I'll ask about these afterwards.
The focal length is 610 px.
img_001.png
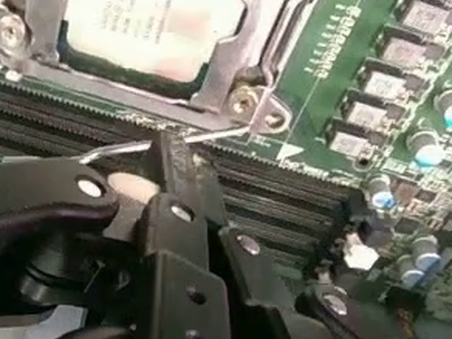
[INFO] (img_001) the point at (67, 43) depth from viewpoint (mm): 173
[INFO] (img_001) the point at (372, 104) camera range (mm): 185
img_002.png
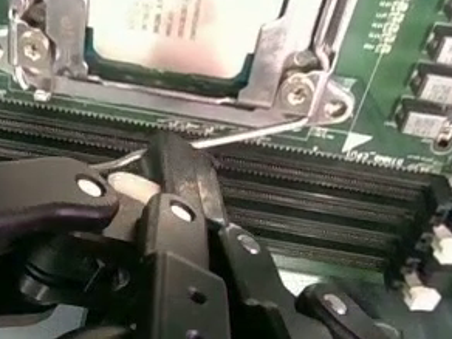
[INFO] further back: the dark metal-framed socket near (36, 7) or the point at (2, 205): dark metal-framed socket near (36, 7)
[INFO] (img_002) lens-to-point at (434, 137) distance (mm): 173
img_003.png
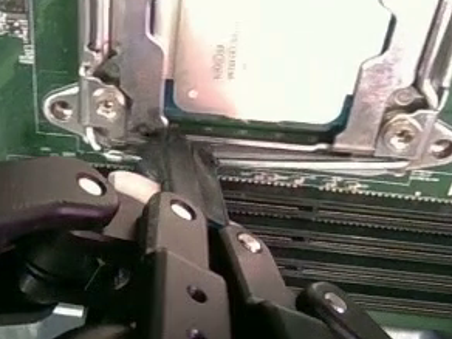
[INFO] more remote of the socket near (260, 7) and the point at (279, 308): socket near (260, 7)
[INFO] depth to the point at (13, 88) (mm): 151
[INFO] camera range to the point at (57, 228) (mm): 102
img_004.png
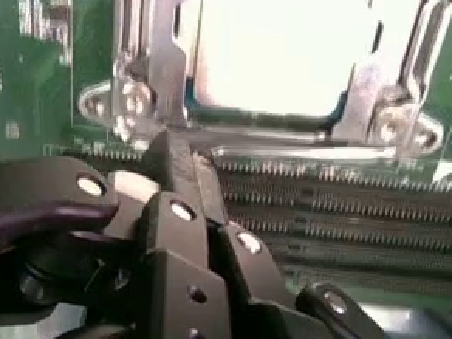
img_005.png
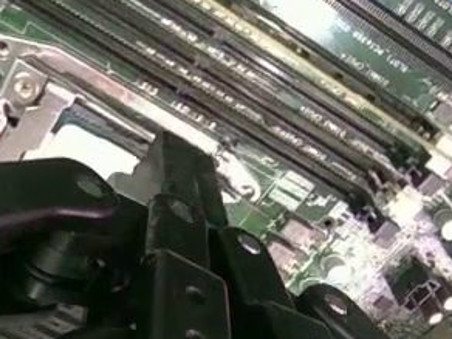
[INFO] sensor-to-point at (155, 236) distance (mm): 107
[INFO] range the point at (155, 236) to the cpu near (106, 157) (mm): 98
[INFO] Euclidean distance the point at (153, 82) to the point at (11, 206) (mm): 110
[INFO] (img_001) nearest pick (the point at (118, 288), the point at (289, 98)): point at (118, 288)
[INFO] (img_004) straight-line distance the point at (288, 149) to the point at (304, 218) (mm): 26
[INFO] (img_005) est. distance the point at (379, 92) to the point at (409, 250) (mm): 66
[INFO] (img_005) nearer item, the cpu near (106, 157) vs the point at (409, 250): cpu near (106, 157)
